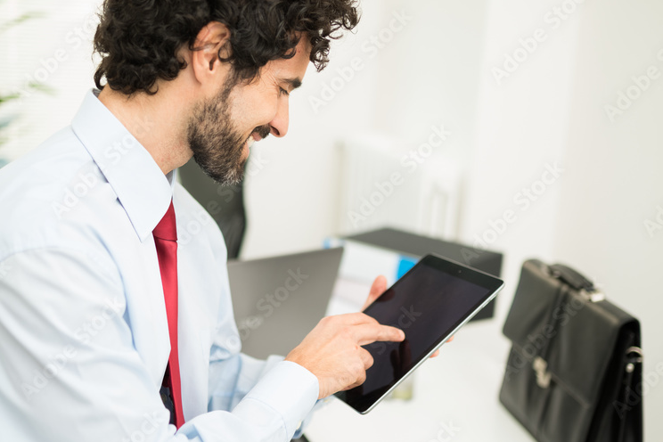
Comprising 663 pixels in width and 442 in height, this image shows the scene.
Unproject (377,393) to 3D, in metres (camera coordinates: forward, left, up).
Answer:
(1.03, -0.07, -0.27)

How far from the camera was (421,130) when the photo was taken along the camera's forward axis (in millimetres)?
2828

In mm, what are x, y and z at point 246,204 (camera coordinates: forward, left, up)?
(3262, 435, 84)

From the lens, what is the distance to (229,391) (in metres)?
1.18

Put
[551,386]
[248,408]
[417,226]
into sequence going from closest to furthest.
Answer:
1. [248,408]
2. [551,386]
3. [417,226]

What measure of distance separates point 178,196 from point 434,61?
181 cm

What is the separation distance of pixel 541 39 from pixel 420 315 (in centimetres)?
144

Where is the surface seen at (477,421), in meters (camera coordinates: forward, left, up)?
(1.38, -0.31, -0.42)

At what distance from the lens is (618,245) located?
2.03 m

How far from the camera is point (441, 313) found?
1085mm

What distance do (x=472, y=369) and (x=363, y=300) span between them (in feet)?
1.05

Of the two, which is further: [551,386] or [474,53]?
[474,53]

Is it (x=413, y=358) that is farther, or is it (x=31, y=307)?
(x=413, y=358)

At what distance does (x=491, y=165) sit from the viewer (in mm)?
2348

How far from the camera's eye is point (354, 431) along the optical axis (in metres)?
1.32

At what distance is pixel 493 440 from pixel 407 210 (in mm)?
1515

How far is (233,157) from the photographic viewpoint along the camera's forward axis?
1015 mm

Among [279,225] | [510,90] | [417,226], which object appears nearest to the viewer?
[510,90]

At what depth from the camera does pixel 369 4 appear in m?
3.20

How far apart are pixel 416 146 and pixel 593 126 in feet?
2.79

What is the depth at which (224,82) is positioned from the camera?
954mm

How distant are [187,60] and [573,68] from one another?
1.64 m

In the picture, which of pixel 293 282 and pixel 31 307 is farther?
pixel 293 282
